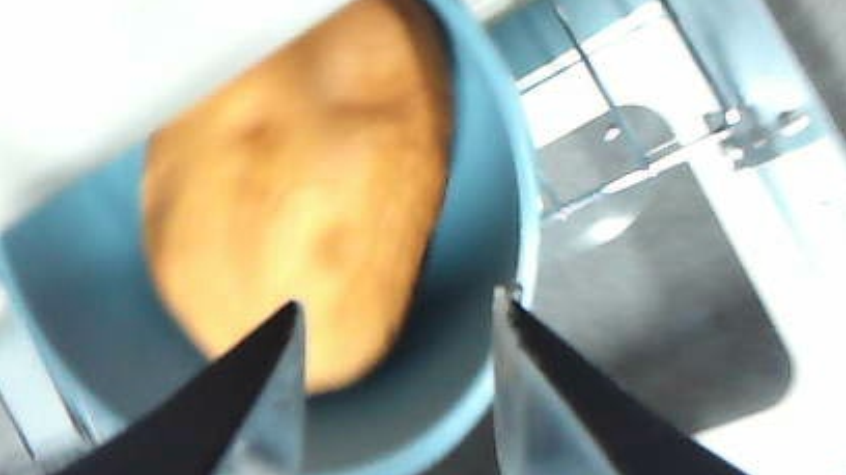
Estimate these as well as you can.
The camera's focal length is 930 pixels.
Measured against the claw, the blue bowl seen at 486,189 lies right.
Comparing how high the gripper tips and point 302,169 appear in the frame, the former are lower.
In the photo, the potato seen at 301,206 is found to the left of the gripper.
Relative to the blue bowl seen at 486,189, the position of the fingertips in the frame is lower.
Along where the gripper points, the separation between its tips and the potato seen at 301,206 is 0.040 m.
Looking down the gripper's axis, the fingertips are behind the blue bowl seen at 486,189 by 0.055 m.
